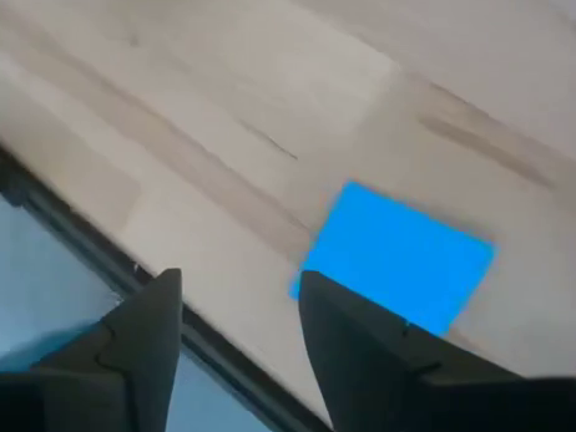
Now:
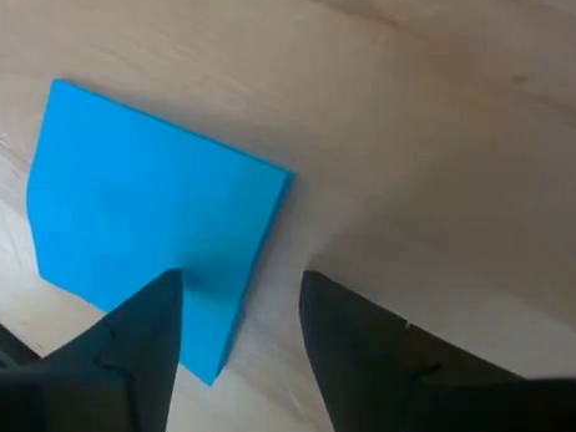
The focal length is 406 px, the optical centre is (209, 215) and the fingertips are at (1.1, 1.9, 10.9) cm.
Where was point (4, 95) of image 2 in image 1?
[304, 186]
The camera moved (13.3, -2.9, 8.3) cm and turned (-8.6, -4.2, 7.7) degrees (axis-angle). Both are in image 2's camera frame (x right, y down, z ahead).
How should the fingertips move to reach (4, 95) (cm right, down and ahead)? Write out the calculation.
Same point in image 1: (304, 186)
Lens distortion: small
Corrected for the turn = (304, 186) rotated by (8.6, 4.2, -7.7) degrees = (330, 107)
Parallax in x = 330 - 4 = 326 px
Pixels from centre = 330 - 209 = 121 px
Depth = (focal length * move right - pixels from centre * move ahead) / parallax = (406 * 13.3 - 121 * 8.3) / 326 = (5399.8 - 1004.3) / 326 = 4395.5 / 326 = 13.5 cm
Right of the camera = (x - centre x) * depth / focal length = (4 - 209) * 13.5 / 406 = -6.8 cm
Down from the camera = (y - centre y) * depth / focal length = (95 - 215) * 13.5 / 406 = -4.0 cm
From the fingertips = (right, down, depth) - fingertips = (-6.8, -4.0, 13.5) - (1.1, 1.9, 10.9) = (-7.9, -5.9, 2.6) cm
Would the fingertips close on that exact spot? no
